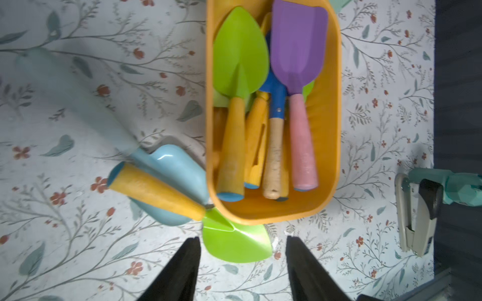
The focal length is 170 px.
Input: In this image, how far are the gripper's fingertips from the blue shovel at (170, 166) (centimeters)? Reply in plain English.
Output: The fingertips are 13.3 centimeters from the blue shovel at (170, 166).
